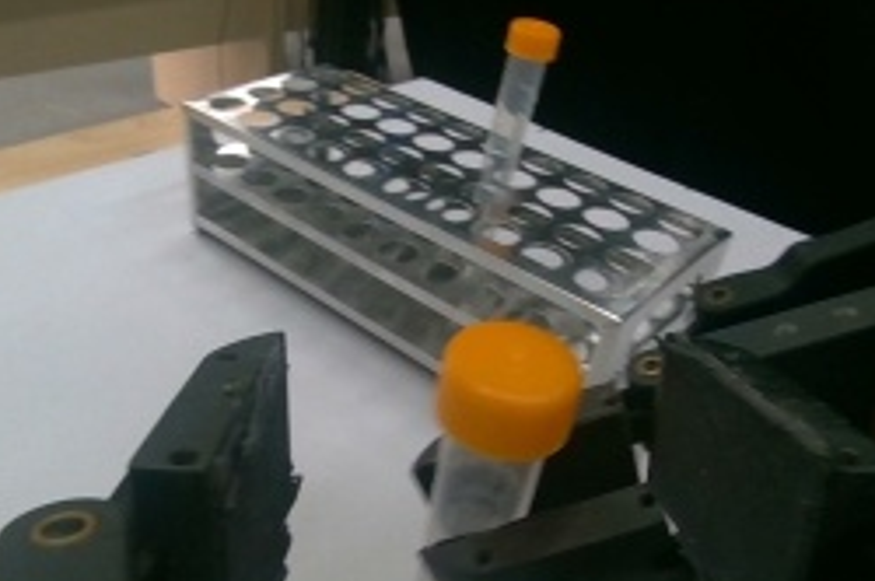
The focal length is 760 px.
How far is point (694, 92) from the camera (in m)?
1.068
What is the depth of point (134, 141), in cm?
53.6
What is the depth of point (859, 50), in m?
0.890
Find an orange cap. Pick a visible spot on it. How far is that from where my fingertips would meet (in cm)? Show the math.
Where the fingertips would meet: pixel (462, 395), depth ≈ 11.2 cm
Orange cap: pixel (512, 372), depth ≈ 10.9 cm
Forward = object depth − fingertip depth = 10.9 − 11.2 = -0.3 cm
Right of the fingertips ≈ 0.7 cm
Down from the fingertips ≈ -0.3 cm
Distance = √(forward² + right² + down²) = √((-0.3)² + 0.7² + (-0.3)²) = 0.8 cm
